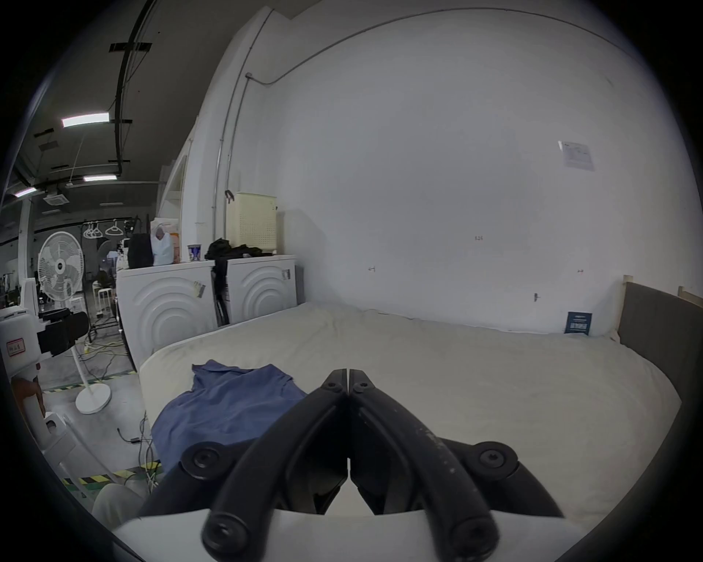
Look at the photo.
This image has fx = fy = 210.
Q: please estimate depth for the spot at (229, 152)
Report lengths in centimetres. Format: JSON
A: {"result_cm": 169.8}
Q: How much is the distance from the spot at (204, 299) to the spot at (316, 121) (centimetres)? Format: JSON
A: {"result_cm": 162.5}
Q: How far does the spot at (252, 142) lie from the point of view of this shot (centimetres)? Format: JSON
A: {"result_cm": 188.6}
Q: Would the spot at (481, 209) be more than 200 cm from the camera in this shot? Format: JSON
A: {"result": false}
